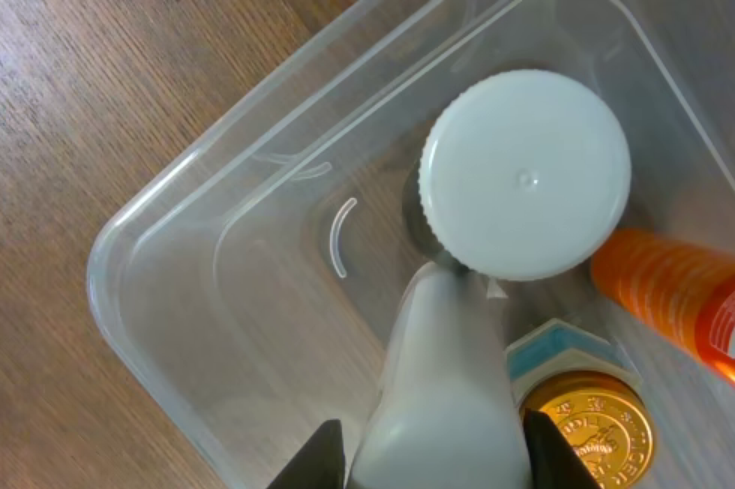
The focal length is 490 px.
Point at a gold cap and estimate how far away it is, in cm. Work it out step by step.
Location: (591, 405)
Edge pixels: (553, 376), (646, 468)
Span in the image = sqrt((646 - 553)**2 + (468 - 376)**2) = 131 px
Actual span ~ 3.8 cm
Depth = focal length * actual span / span in the image = 490 * 3.8 / 131 = 14.2 cm
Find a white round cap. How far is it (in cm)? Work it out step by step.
Location: (525, 159)
Edge pixels: (420, 175), (629, 175)
Span in the image = 629 - 420 = 209 px
Actual span ~ 3.0 cm
Depth = focal length * actual span / span in the image = 490 * 3.0 / 209 = 7.0 cm
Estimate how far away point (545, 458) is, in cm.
7.5
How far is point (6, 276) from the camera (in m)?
0.21
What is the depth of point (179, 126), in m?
0.19
